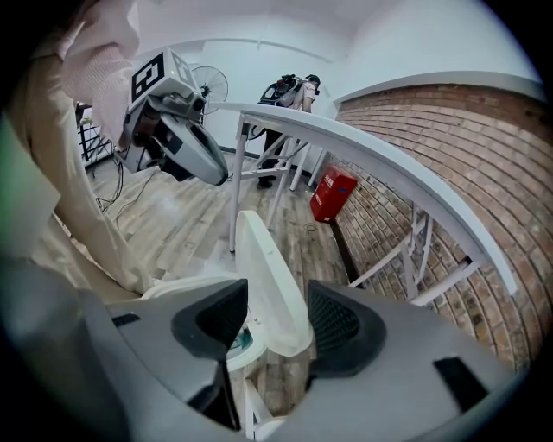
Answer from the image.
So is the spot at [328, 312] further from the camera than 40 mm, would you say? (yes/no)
Yes

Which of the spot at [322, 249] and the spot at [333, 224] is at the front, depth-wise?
The spot at [322, 249] is closer.

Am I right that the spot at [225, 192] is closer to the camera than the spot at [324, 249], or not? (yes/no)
No

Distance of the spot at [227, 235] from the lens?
867 mm from the camera.

